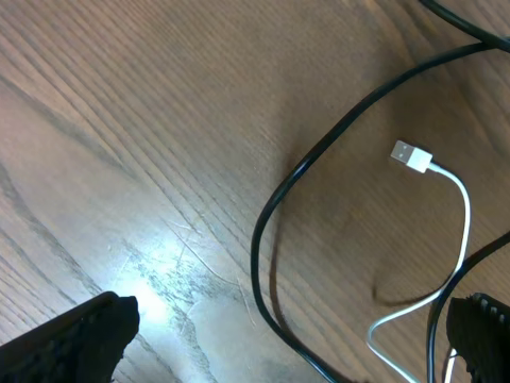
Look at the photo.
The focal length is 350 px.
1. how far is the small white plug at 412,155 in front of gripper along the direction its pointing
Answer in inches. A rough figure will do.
Around 6 inches to go.
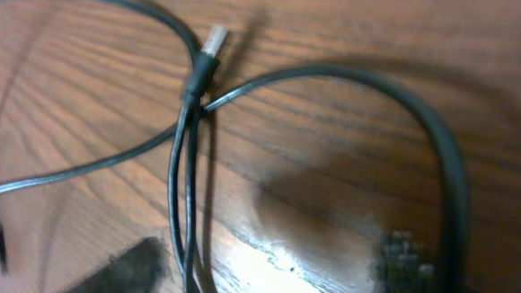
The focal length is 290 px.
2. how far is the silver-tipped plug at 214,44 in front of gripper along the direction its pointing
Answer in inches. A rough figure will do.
Around 3 inches to go.
